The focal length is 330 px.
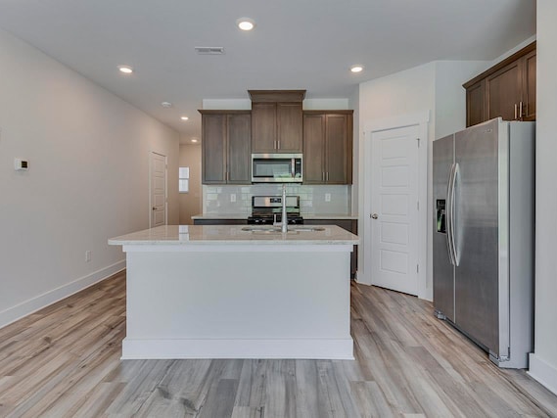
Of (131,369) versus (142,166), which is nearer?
(131,369)

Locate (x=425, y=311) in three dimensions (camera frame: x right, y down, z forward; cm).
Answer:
(146, 102, 334)

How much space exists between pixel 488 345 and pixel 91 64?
14.9ft

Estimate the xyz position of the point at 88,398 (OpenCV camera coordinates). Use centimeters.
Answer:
(-107, 107, 180)

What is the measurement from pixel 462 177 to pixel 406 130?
1457 millimetres

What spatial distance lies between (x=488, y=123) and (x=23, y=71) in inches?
158

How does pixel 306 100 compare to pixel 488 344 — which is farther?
pixel 306 100

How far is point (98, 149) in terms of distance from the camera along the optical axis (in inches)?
169

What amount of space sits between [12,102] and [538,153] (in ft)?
13.7

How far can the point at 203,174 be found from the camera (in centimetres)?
481

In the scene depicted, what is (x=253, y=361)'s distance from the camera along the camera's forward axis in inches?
89.3

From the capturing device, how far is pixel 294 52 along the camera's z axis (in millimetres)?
3347

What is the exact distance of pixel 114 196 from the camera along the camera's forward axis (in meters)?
4.67

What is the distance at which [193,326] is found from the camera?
91.2 inches

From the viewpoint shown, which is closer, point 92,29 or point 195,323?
point 195,323

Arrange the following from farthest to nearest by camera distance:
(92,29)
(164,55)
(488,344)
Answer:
(164,55), (92,29), (488,344)

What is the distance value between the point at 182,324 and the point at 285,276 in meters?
0.81

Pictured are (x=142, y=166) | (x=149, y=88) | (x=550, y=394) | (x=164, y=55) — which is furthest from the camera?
(x=142, y=166)

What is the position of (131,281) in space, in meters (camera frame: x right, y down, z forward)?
(-1.04, 0.51, 2.29)

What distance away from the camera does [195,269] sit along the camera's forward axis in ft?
7.59

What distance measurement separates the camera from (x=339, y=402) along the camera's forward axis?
1825 millimetres

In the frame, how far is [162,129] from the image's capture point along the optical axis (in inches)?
258

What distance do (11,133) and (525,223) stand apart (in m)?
4.18
